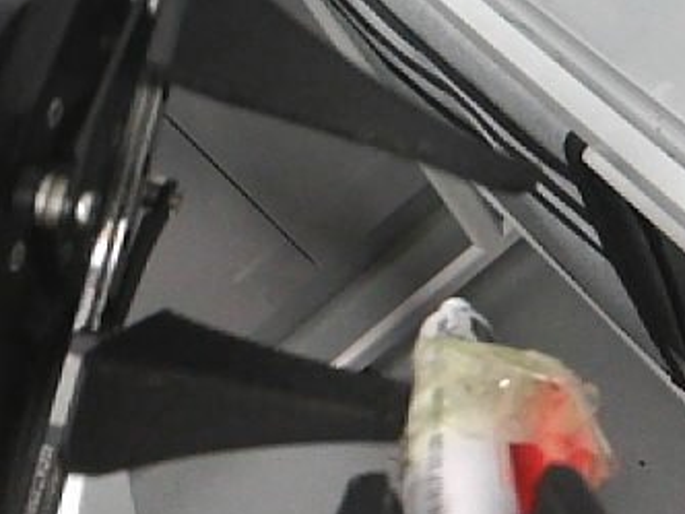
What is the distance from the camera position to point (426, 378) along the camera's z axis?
0.472ft

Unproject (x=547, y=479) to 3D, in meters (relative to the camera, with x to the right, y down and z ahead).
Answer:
(0.022, 0.024, 0.106)

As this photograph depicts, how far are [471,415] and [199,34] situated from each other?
0.289 ft

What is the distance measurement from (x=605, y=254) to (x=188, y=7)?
0.390 metres

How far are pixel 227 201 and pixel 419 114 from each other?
39.18 inches

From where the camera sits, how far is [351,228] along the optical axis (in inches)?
50.44

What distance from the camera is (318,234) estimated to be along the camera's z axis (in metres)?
1.271

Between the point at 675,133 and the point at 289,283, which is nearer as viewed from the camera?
the point at 675,133

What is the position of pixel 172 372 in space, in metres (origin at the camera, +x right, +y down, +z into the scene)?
(-0.031, 0.021, 0.189)

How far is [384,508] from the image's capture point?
10.1 centimetres

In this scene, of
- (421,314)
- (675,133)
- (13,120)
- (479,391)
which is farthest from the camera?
(421,314)

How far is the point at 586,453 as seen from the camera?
13.2 centimetres

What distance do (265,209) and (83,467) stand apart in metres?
1.000

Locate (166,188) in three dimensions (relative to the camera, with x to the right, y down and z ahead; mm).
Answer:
(-42, -16, 253)

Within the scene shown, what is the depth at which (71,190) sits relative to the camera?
182mm

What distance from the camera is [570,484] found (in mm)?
105

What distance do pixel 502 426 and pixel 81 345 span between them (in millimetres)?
92

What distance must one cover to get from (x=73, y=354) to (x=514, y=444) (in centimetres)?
9.7

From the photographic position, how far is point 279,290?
1324 mm

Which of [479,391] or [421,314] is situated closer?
[479,391]

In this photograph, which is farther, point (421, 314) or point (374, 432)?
point (421, 314)

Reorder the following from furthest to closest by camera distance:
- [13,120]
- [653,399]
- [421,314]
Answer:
[421,314] > [653,399] > [13,120]

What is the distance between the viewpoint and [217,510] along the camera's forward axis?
55.14 inches
